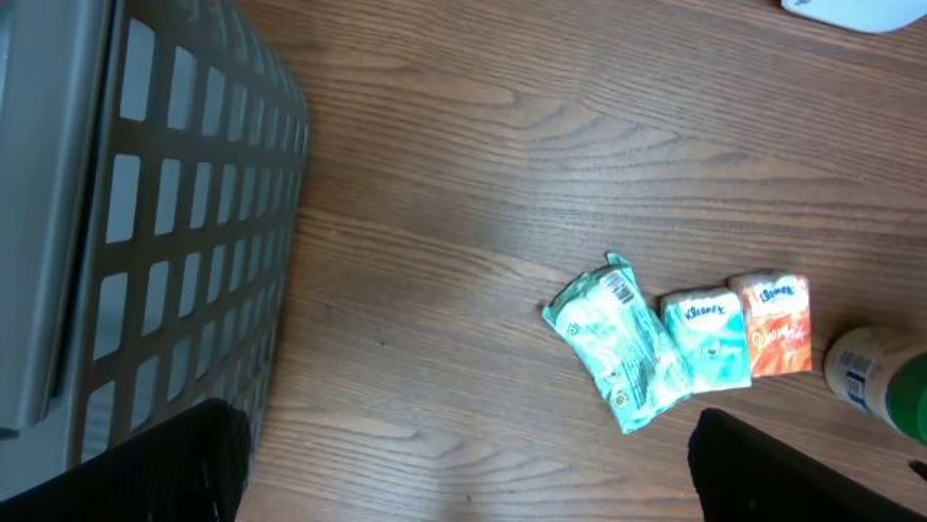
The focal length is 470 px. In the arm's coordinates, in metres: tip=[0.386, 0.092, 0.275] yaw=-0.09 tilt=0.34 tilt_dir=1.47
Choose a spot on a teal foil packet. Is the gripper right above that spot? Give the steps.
Teal foil packet: at (600, 316)
Spot straight below the gripper: (462, 263)
Error right in the picture ≈ 0.105 m
Error up in the picture ≈ -0.037 m
Picture right, in the arm's axes = (cos(yaw), sin(yaw)) = (cos(-0.09), sin(-0.09)) = (0.996, -0.090)
Picture up, in the arm's axes = (-sin(yaw), cos(yaw)) = (0.090, 0.996)
Move = error right × picture right + error up × picture up = 0.105 × (0.996, -0.090) + (-0.037) × (0.090, 0.996) = (0.101, -0.046) m
New position = tip + move = (0.386, 0.092) + (0.101, -0.046) = (0.487, 0.046) m
Distance to move = √(0.101² + (-0.046)²) = 0.111 m
Lined up (within 0.02 m)? 0.111 ≥ 0.02, so no
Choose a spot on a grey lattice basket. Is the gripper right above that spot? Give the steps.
Grey lattice basket: at (200, 129)
Spot straight below the gripper: (462, 263)
Error right in the picture ≈ -0.097 m
Error up in the picture ≈ 0.072 m
Picture right, in the arm's axes = (cos(yaw), sin(yaw)) = (cos(-0.09), sin(-0.09)) = (0.996, -0.090)
Picture up, in the arm's axes = (-sin(yaw), cos(yaw)) = (0.090, 0.996)
Move = error right × picture right + error up × picture up = -0.097 × (0.996, -0.090) + 0.072 × (0.090, 0.996) = (-0.090, 0.080) m
New position = tip + move = (0.386, 0.092) + (-0.090, 0.080) = (0.296, 0.172) m
Distance to move = √((-0.090)² + 0.080²) = 0.120 m
Lined up (within 0.02 m)? 0.120 ≥ 0.02, so no
